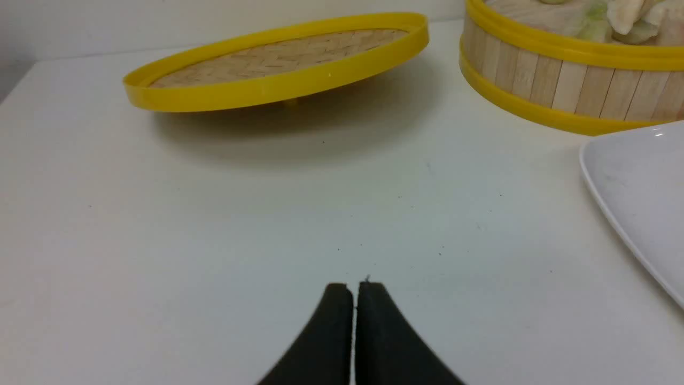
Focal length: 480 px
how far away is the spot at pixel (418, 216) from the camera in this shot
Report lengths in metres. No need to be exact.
Close to 0.33 m.
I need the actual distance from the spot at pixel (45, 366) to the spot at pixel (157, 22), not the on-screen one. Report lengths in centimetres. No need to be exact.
That's roughly 38 cm.
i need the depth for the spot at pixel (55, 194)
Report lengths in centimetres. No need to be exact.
I'd say 36 cm.
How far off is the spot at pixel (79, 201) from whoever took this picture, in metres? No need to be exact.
Roughly 0.36 m from the viewpoint.
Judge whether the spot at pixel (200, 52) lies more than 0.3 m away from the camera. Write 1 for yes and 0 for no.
1
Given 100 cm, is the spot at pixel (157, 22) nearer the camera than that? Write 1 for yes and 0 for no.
1
